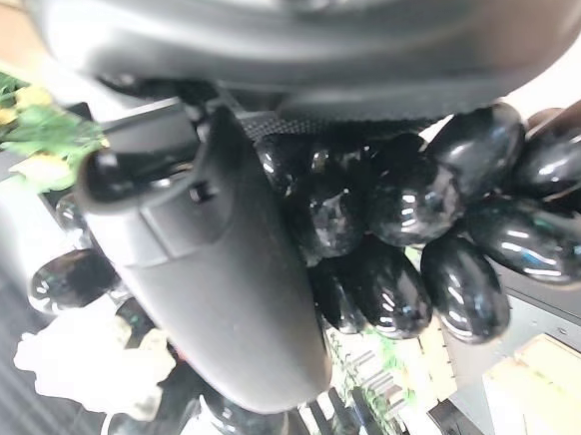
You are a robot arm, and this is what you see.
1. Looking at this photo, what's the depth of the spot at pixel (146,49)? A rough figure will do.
5 centimetres.
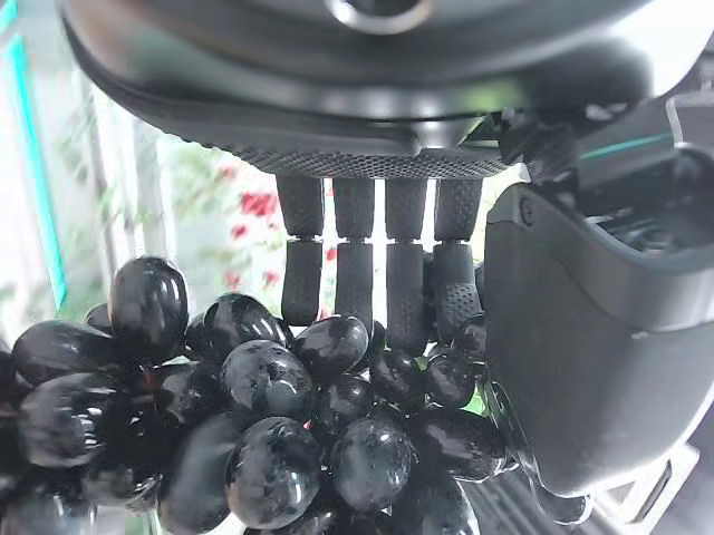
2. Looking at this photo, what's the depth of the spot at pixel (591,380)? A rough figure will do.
6 centimetres.
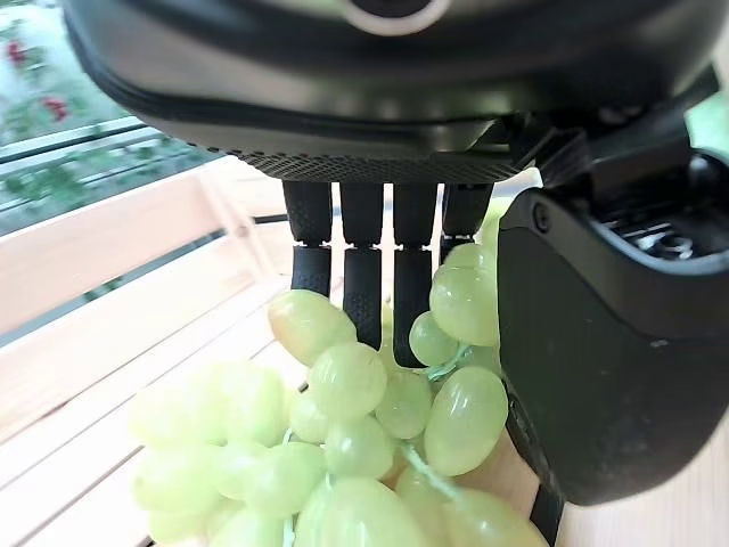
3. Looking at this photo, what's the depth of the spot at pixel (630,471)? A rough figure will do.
7 centimetres.
